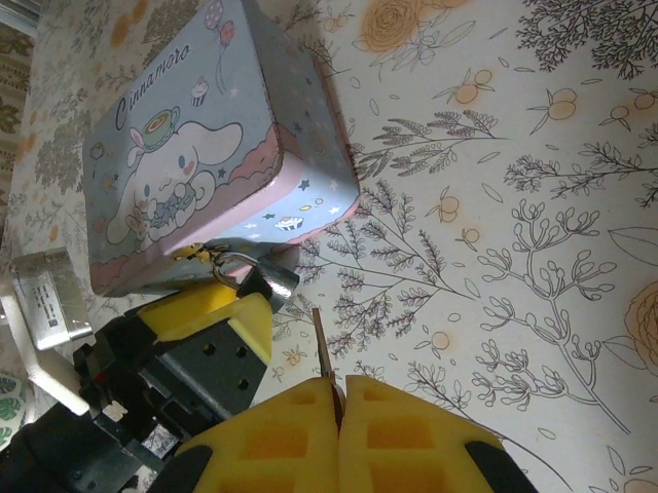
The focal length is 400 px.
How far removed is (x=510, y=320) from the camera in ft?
0.606

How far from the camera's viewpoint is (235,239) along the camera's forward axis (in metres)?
0.225

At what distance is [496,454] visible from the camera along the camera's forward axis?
0.199ft

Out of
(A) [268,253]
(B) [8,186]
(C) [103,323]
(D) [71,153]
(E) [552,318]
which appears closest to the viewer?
(E) [552,318]

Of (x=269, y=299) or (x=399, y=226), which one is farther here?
(x=269, y=299)

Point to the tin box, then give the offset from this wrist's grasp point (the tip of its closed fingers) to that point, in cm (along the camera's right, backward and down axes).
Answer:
(195, 154), offset (-7.4, -12.1, -8.5)

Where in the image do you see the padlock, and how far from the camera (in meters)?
(271, 279), 0.241 meters

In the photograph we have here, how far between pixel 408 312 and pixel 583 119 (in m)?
0.122

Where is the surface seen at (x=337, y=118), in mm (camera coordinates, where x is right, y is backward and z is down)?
(4, -259, -82)

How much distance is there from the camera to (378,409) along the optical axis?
0.245ft

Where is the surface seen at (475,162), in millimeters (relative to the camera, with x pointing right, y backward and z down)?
(73, -204, -43)

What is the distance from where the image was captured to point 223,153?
20.1 cm

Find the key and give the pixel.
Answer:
(320, 346)

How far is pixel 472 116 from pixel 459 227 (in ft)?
0.193

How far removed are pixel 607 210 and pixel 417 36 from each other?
14.2cm

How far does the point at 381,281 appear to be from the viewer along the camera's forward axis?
225mm

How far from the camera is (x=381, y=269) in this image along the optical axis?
226 millimetres

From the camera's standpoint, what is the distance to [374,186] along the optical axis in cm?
23.6

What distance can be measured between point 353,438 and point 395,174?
0.598 feet

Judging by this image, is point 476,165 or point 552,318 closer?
point 552,318
